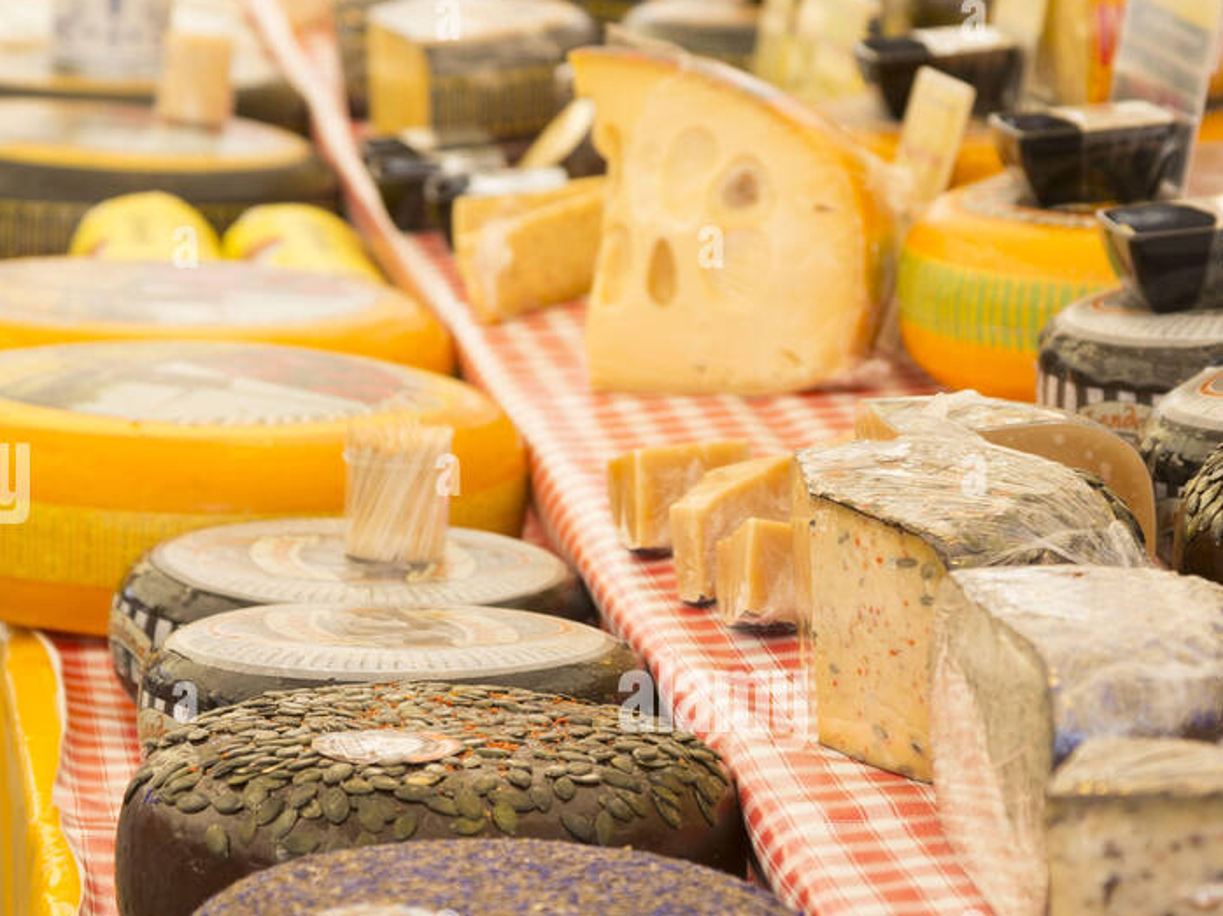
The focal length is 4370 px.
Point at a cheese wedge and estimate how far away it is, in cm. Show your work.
Location: (729, 237)
Opposite edges: (664, 62), (789, 387)
Span in the image = √((789 - 664)² + (387 - 62)²) = 348 px
Real span ≈ 15.7 cm
Depth = focal length × real span / span in the image = 4370 × 15.7 / 348 = 197.2 cm
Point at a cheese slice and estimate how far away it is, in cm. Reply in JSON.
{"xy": [1190, 897], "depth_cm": 131.7}
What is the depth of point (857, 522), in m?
1.553
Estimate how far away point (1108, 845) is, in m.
1.314
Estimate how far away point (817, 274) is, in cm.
194.7
